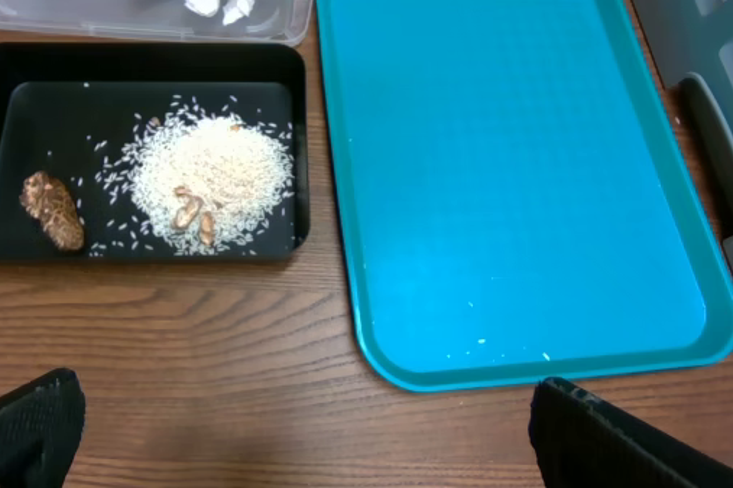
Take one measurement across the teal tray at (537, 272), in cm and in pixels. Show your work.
Physical size ≈ 30.7 cm
Edges: (337, 186), (677, 148)
Apparent size = √((677 - 337)² + (186 - 148)²) = 342 px
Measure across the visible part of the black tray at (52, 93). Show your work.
Physical size ≈ 17.8 cm
Edges: (119, 44), (119, 259)
Apparent size = 259 - 44 = 215 px
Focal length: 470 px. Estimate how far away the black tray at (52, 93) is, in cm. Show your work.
Distance = focal length · physical size / apparent size = 470 · 17.8 / 215 = 38.9 cm
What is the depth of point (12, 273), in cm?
35.9
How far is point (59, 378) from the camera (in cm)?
8.7
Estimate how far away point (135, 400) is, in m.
0.33
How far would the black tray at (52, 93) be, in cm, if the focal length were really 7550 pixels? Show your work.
Distance = focal length · physical size / apparent size = 7550 · 17.8 / 215 = 625.1 cm
